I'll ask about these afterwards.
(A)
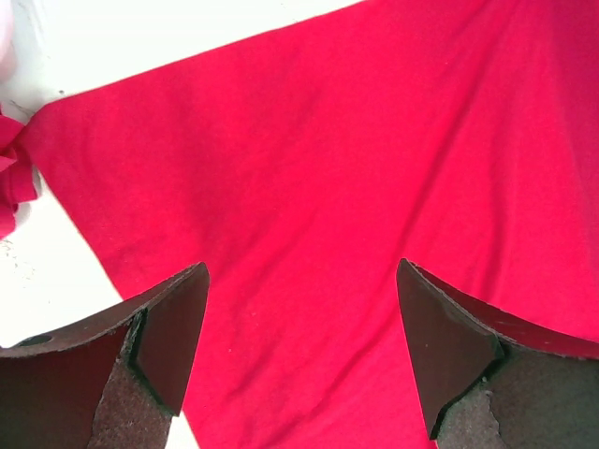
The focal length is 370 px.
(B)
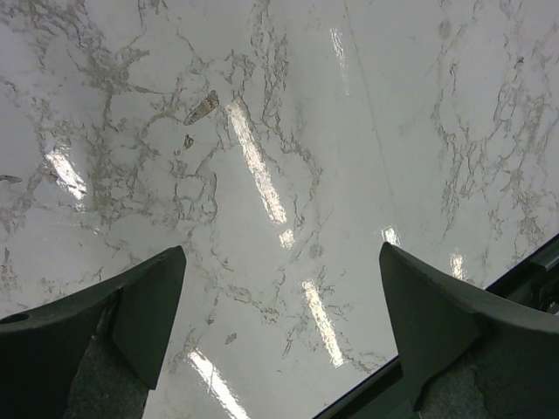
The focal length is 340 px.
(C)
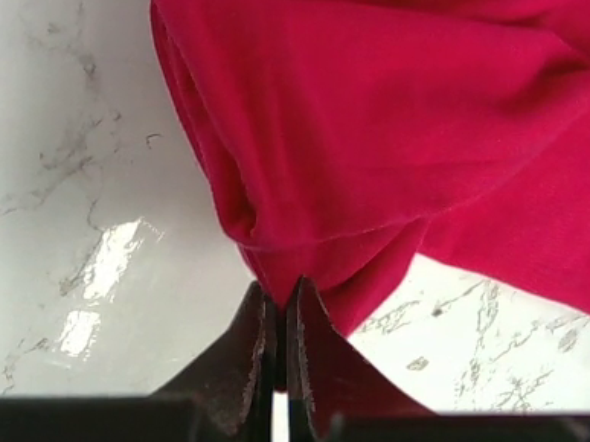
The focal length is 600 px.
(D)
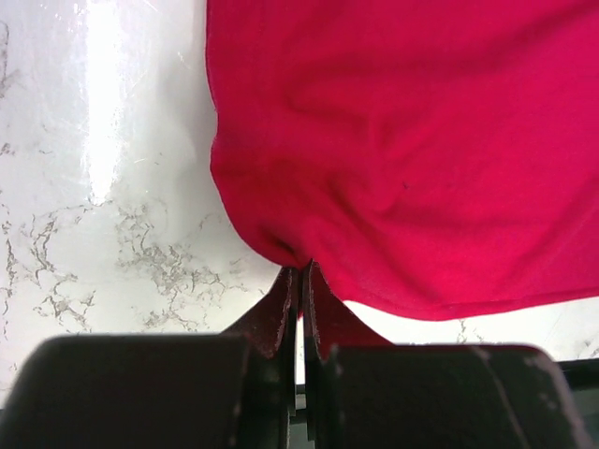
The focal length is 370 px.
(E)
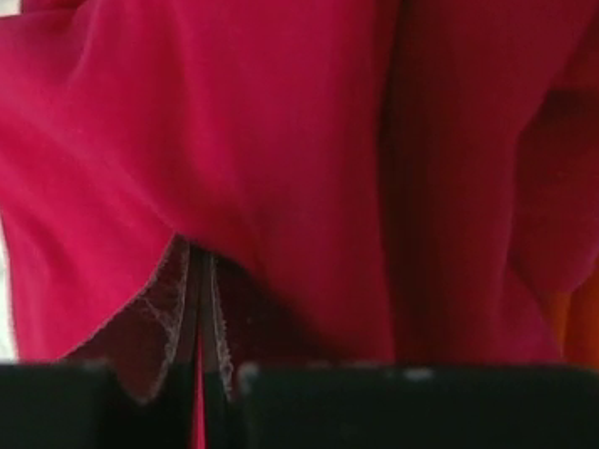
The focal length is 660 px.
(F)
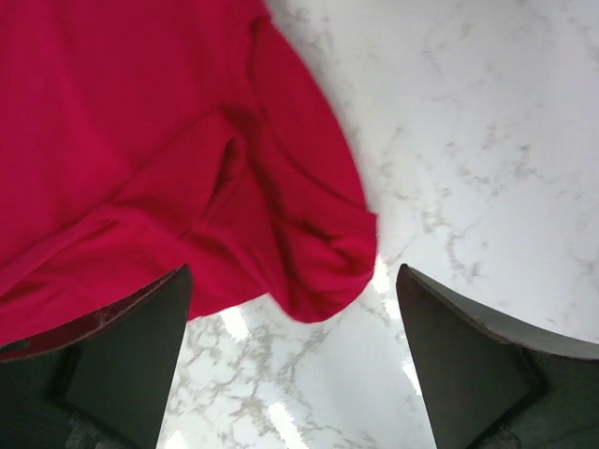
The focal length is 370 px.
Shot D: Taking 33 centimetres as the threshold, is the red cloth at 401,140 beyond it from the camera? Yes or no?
no
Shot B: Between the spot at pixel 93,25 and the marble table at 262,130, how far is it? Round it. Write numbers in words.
ten centimetres
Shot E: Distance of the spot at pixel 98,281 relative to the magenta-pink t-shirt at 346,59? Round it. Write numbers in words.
nine centimetres
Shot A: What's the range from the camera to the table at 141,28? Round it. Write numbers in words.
twenty-six centimetres
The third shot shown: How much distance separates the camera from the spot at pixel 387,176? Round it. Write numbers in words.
eighteen centimetres
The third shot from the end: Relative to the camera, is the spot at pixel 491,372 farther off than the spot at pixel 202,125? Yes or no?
no
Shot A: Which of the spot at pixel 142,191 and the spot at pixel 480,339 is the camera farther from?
the spot at pixel 142,191
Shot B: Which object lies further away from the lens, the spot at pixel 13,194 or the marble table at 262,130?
the marble table at 262,130
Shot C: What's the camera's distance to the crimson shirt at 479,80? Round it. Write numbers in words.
nineteen centimetres
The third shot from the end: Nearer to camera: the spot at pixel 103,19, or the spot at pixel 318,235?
the spot at pixel 103,19
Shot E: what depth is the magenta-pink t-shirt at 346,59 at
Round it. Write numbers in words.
eleven centimetres
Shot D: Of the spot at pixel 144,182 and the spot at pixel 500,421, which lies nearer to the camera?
the spot at pixel 500,421
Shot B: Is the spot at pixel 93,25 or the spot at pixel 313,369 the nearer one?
the spot at pixel 93,25
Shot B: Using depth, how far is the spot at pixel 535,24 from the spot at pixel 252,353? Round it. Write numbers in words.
thirty-seven centimetres
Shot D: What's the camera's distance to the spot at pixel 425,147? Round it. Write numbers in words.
sixteen centimetres
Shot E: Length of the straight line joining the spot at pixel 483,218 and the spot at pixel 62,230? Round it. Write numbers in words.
ten centimetres
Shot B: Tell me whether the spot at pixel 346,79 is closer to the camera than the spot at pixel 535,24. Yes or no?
yes
